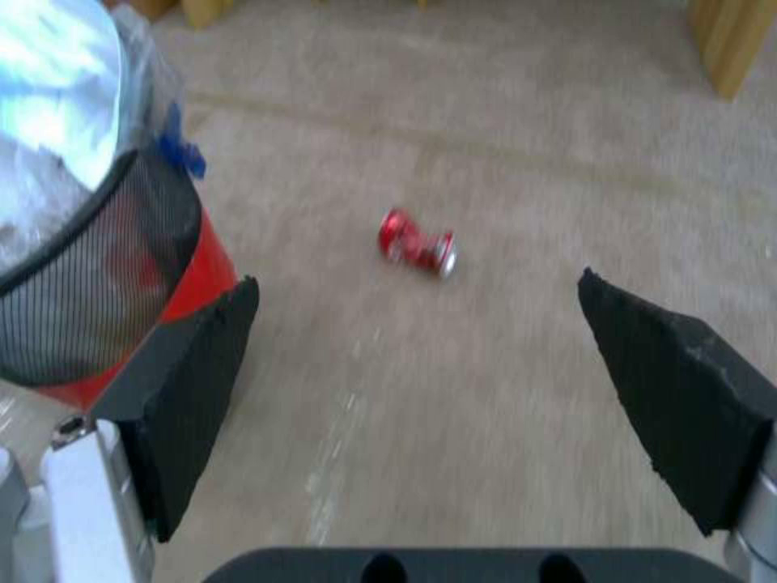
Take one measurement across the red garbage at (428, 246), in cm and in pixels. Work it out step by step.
Physical size ≈ 12.1 cm
Edges: (379, 229), (456, 256)
Apparent size = sqrt((456 - 379)^2 + (256 - 229)^2) = 82 px
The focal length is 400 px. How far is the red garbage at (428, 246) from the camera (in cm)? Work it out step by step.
Distance from the camera = focal length * physical size / apparent size = 400 * 12.1 / 82 = 59.0 cm
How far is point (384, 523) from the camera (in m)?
0.434
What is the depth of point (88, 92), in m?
0.265
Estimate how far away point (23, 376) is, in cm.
28.2
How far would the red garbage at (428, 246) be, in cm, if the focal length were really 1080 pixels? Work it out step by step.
Distance from the camera = focal length * physical size / apparent size = 1080 * 12.1 / 82 = 159.4 cm
